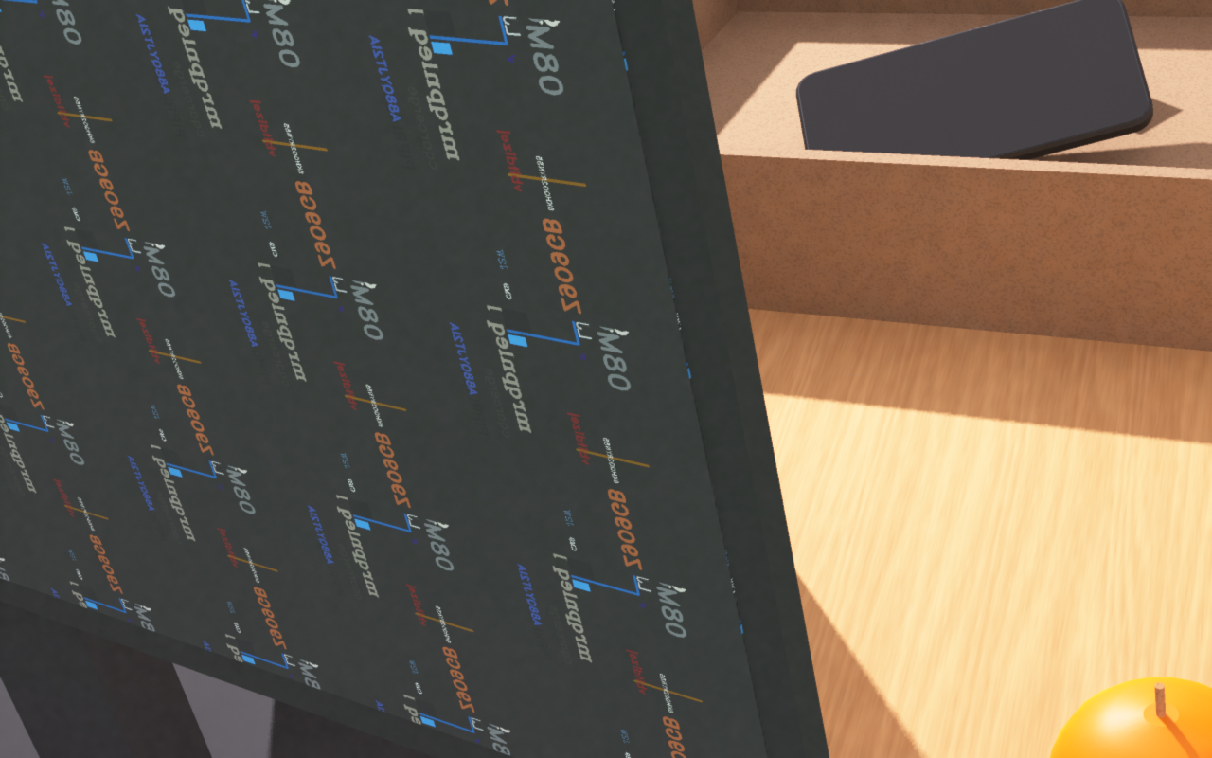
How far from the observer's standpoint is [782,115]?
0.972 meters

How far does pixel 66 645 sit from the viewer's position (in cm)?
56.6

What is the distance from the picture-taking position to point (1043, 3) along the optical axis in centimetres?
100.7

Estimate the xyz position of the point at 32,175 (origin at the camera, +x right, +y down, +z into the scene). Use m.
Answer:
(-0.125, -0.044, 0.418)

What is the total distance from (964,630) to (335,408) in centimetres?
29.9

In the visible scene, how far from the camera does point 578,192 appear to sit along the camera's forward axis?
0.326 metres

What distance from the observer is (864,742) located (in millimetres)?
599

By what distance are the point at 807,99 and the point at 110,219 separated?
1.775ft

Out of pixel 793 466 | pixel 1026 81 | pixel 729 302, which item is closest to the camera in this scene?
pixel 729 302

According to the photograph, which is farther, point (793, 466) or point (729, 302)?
point (793, 466)

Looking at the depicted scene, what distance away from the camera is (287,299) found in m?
0.390

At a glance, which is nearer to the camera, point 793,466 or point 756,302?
point 793,466

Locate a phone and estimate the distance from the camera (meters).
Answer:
(988,90), 0.873 meters

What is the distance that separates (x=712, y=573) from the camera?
363mm

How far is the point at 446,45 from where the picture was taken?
32.4cm

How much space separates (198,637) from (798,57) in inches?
24.37

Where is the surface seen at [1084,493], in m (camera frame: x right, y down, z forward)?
(0.169, 0.040, 0.680)

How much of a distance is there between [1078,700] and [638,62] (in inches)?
14.11
